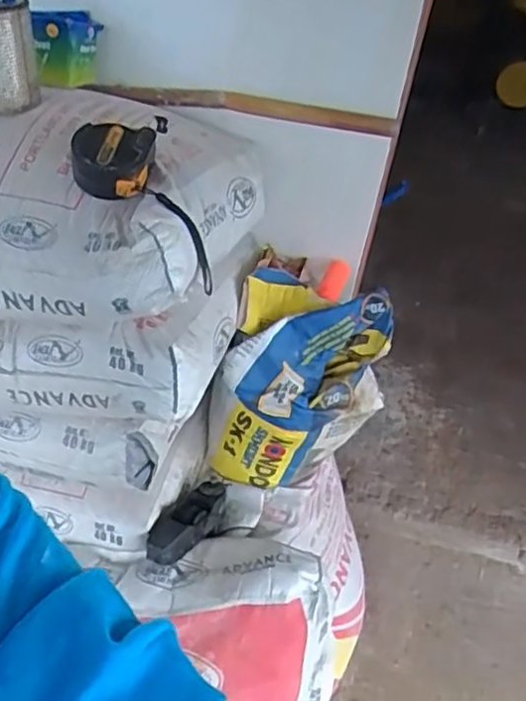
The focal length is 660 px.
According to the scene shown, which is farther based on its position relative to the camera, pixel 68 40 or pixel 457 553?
pixel 457 553

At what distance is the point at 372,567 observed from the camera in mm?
1480

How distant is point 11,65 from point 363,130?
435 millimetres

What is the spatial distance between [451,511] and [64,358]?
1.067m

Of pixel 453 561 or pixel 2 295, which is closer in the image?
pixel 2 295

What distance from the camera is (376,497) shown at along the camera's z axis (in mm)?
1513

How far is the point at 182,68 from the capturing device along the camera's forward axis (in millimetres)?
864

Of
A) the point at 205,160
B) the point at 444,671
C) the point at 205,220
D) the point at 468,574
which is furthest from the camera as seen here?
the point at 468,574

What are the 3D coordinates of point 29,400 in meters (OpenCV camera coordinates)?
(-0.268, 0.056, 0.762)

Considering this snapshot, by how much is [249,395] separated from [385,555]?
2.505 ft

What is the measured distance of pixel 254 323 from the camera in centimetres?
90.8

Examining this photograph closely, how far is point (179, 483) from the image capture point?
3.211 ft

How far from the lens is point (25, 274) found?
2.095ft

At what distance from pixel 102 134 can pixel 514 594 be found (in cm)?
128.9

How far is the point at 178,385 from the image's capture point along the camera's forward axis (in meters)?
0.729

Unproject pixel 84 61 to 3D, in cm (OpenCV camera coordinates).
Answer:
(-22.5, -36.4, 81.2)

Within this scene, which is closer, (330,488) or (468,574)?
(330,488)

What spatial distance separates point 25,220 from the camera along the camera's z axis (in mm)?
637

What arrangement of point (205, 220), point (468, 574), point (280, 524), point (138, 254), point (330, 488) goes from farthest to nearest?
1. point (468, 574)
2. point (330, 488)
3. point (280, 524)
4. point (205, 220)
5. point (138, 254)

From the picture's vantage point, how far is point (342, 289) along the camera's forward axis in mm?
1033

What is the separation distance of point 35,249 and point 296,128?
424 mm

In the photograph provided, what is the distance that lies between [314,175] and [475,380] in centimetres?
100.2

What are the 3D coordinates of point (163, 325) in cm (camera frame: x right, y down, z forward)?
(-11.1, -2.8, 73.3)
